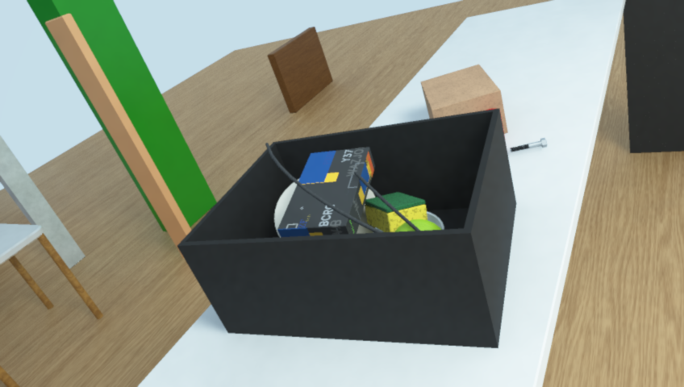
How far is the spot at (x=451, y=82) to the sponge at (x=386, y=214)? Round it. 53 centimeters
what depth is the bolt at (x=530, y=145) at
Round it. 94 centimeters
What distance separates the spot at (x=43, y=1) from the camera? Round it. 202 centimeters
